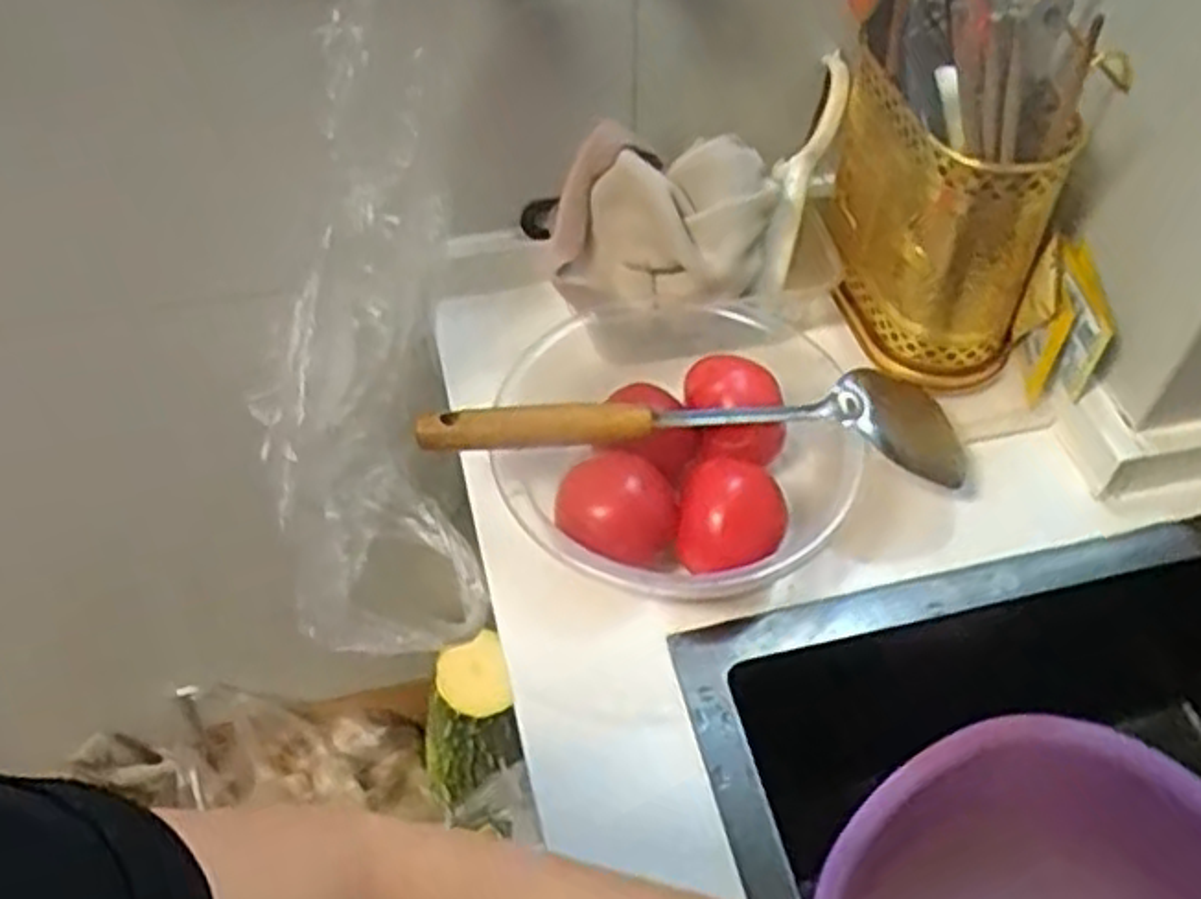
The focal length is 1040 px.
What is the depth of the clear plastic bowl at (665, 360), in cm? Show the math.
Endpoints: (489, 455), (866, 455)
True size ≈ 20.7 cm
Apparent size = 866 - 489 = 377 px
Depth = focal length · true size / apparent size = 1040 · 20.7 / 377 = 57.1 cm
